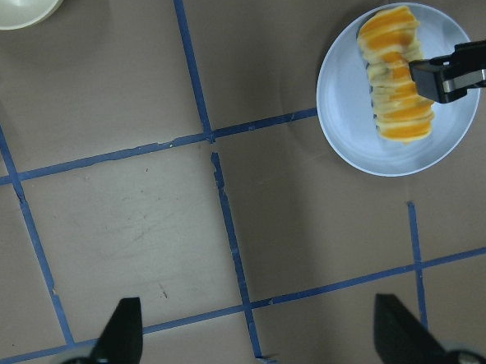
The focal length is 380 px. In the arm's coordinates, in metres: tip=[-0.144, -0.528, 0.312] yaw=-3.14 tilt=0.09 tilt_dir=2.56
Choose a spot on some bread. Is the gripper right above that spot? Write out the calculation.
Bread: pixel (395, 77)
Spot straight below the gripper: (217, 173)
Error right in the image ≈ 0.198 m
Error up in the image ≈ 0.110 m
Image right, in the arm's axes = (cos(yaw), sin(yaw)) = (cos(-3.14), sin(-3.14)) = (-1.000, -0.002)
Image up, in the arm's axes = (-sin(yaw), cos(yaw)) = (0.002, -1.000)
Move = error right · image right + error up · image up = 0.198 · (-1.000, -0.002) + 0.110 · (0.002, -1.000) = (-0.198, -0.110) m
Target = tip + move = (-0.144, -0.528) + (-0.198, -0.110) = (-0.342, -0.638) m
Length of the move = √((-0.198)² + (-0.110)²) = 0.227 m
Lined up (within 0.02 m)? 0.227 ≥ 0.02, so no
